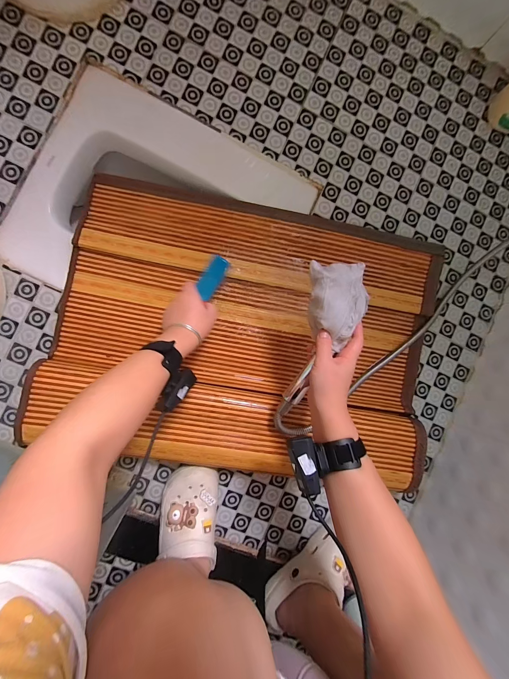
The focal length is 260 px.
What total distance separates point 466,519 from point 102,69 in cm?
109.2

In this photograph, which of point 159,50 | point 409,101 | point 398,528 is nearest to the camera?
point 398,528

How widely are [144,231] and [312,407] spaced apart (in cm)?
45.0

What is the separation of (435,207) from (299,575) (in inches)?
32.13

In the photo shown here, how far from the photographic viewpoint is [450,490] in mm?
529

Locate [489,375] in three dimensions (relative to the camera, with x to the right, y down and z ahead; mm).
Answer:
(491, 75, 541)

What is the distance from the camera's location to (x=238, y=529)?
53.5cm

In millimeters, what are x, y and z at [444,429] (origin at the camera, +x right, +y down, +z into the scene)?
(430, 204, 585)

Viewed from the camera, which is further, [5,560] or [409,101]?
[409,101]

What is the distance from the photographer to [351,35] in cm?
55.3

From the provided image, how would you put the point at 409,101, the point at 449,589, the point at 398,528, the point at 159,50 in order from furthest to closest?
the point at 409,101
the point at 159,50
the point at 449,589
the point at 398,528

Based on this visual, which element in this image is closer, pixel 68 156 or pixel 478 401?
pixel 68 156

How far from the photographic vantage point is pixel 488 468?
484 millimetres

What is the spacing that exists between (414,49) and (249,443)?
910 millimetres

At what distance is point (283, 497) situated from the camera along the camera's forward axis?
0.55m

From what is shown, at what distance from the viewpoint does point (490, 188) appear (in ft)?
1.98

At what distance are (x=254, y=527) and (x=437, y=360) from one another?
54.4cm

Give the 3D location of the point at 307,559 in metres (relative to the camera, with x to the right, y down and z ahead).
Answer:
(0.103, 0.427, 0.502)

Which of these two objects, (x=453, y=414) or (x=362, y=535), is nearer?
(x=362, y=535)

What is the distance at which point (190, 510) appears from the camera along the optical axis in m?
0.46

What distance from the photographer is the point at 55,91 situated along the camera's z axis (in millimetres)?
482

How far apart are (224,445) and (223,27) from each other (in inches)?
32.26

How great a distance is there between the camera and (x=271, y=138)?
0.54 meters
